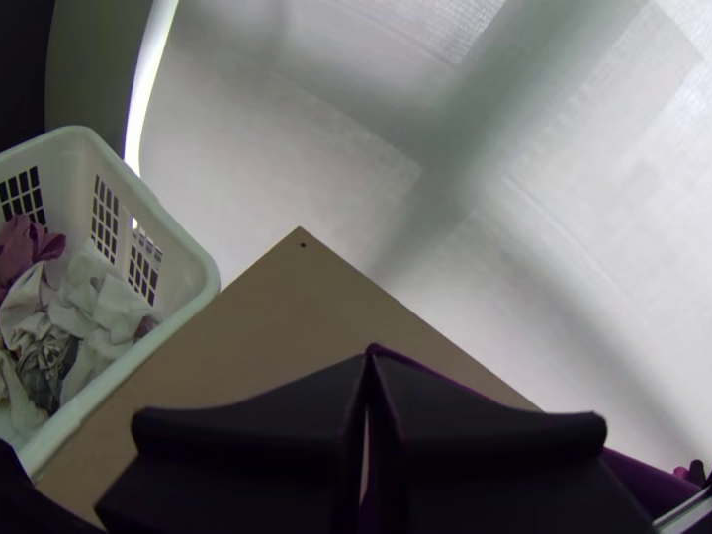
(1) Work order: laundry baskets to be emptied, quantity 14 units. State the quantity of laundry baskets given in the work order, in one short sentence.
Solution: The work order gives a quantity of 14 units.
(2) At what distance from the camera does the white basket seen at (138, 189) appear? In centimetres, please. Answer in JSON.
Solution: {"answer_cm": 35.5}
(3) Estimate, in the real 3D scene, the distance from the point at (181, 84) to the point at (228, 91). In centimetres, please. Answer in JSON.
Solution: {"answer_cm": 11.4}
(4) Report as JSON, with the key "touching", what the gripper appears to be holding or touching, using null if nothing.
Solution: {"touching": "purple cloth"}
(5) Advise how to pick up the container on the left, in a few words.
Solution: Grip its rim and keep it level.
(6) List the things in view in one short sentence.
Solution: In view are a white slotted basket of crumpled cloths, a brown board-like surface, purple fabric, dark gripper fingers and a pale, translucent sheet-like background.
